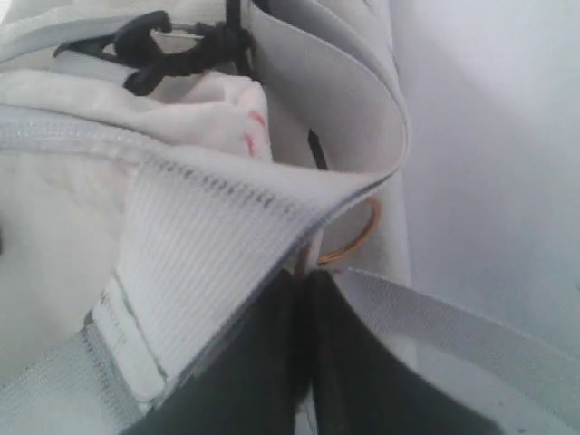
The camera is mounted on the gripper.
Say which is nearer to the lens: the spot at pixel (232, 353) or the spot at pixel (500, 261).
The spot at pixel (232, 353)
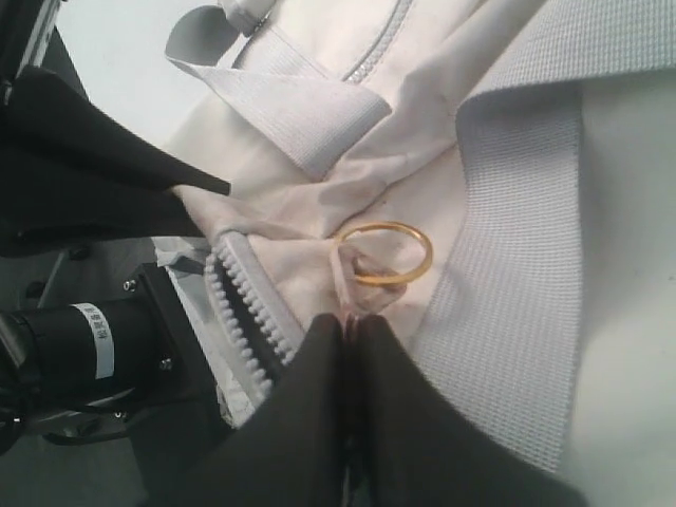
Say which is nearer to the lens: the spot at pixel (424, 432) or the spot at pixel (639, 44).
The spot at pixel (424, 432)
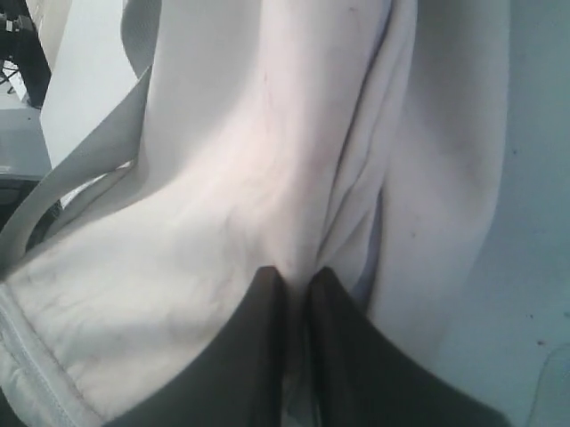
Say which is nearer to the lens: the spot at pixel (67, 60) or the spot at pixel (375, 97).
The spot at pixel (375, 97)
